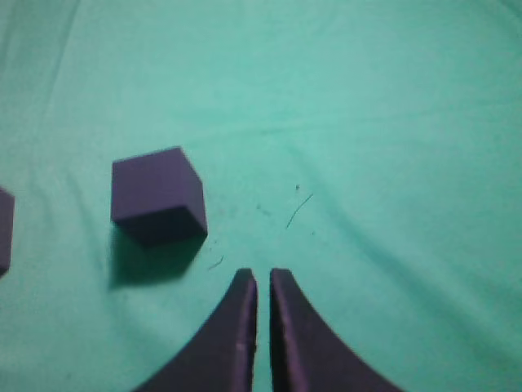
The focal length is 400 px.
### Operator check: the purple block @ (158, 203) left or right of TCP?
From what I can see, left.

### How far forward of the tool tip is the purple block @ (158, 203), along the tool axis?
Approximately 14.7 cm.

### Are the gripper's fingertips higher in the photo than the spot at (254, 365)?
Yes.

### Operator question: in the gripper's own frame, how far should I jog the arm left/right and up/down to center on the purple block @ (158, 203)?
Go 6.6 cm to the left and 5.5 cm down.

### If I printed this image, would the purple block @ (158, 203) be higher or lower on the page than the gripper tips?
The purple block @ (158, 203) is higher in the image.

